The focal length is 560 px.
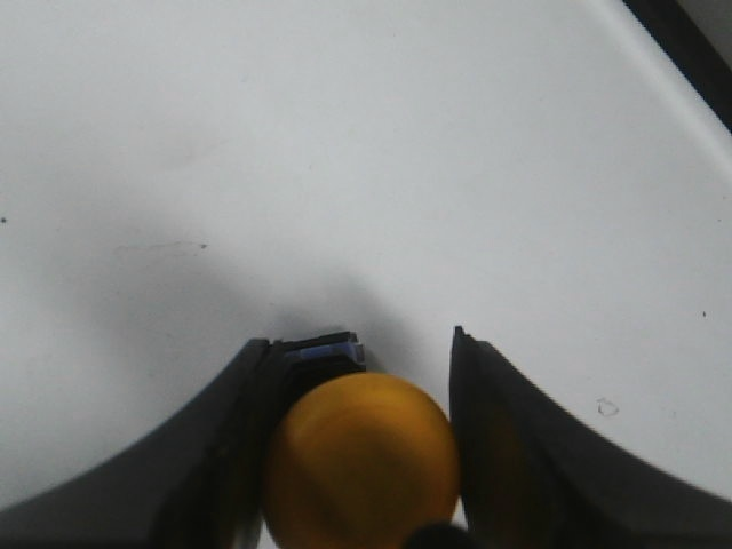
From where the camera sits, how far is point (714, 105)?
22.5 cm

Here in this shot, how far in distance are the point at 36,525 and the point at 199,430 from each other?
2.5 centimetres

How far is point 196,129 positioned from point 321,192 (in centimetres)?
4.2

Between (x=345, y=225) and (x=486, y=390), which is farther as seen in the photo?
(x=345, y=225)

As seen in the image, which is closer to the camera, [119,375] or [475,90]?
[119,375]

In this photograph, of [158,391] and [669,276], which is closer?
[158,391]

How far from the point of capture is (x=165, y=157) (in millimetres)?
166

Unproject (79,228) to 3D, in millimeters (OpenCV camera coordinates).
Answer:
(-81, -6, 159)

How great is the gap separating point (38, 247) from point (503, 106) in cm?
15.3

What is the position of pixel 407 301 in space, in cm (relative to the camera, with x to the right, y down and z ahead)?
(1.3, 1.7, 18.5)

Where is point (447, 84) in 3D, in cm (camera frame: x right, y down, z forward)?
(2.8, -5.6, 19.2)

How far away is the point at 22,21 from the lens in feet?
0.512

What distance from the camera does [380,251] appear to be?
183mm

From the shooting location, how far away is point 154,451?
0.078 m

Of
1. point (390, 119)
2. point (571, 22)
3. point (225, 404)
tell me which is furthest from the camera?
point (571, 22)

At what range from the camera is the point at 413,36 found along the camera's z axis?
18.9cm

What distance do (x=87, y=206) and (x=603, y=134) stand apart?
17.7 cm

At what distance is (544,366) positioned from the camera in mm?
199

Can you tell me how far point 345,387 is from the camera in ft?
0.341

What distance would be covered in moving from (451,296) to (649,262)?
0.270ft

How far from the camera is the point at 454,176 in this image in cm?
19.2

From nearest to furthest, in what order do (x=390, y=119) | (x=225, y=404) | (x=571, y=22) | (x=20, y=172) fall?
(x=225, y=404)
(x=20, y=172)
(x=390, y=119)
(x=571, y=22)

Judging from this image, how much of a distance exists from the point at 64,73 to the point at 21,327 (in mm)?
71
